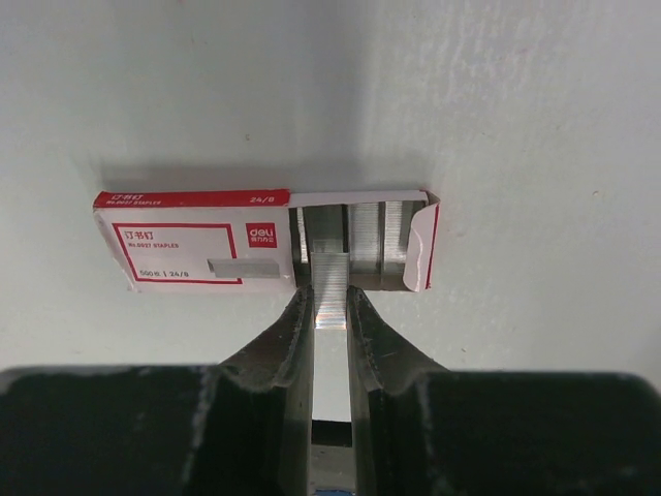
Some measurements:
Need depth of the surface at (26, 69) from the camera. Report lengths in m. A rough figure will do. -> 0.12
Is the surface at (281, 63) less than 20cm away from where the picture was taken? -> yes
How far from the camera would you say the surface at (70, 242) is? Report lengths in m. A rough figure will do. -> 0.15
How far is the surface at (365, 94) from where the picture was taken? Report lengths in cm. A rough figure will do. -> 12
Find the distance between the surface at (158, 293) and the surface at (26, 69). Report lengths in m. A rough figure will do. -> 0.09
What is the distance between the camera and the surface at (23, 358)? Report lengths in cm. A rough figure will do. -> 20
